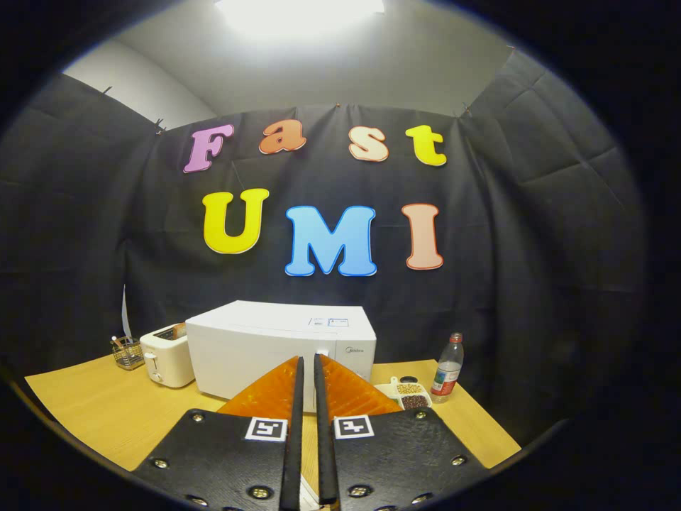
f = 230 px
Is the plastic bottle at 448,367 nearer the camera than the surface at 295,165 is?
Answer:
Yes
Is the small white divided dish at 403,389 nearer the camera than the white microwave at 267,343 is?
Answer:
No
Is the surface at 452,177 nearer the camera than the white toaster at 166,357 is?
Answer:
No
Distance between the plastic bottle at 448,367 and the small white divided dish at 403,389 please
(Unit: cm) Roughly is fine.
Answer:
About 16cm.
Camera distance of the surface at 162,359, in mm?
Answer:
The surface at 162,359 sits about 363mm away.
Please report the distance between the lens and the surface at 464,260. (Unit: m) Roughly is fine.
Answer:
That's 0.84m.
